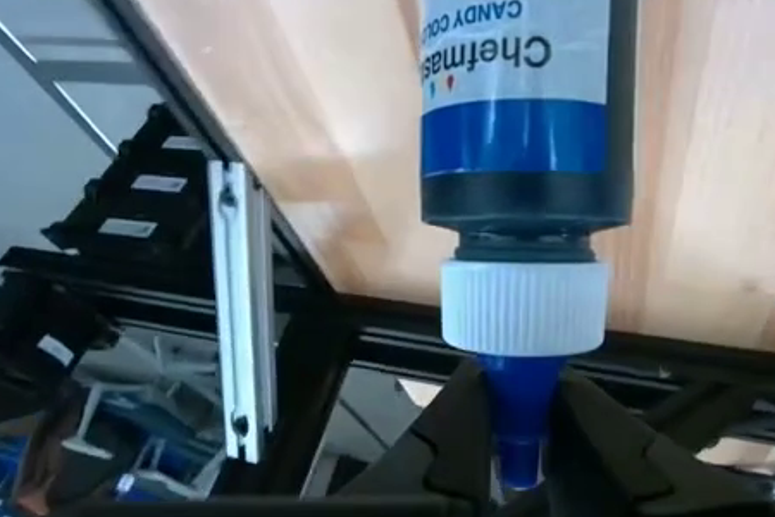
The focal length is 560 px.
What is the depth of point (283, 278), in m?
0.335
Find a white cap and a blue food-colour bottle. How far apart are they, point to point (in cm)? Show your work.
White cap: at (522, 311), depth ~ 8.7 cm
Blue food-colour bottle: at (526, 66), depth ~ 7.9 cm
Difference in the image plane ~ 3.5 cm
Depth difference = 8.7 - 7.9 = 0.8 cm
Total distance = sqrt(difference in the image plane**2 + depth difference**2) = sqrt(3.5**2 + 0.8**2) = 3.6 cm
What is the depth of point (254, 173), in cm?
25.9
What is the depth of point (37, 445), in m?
3.093
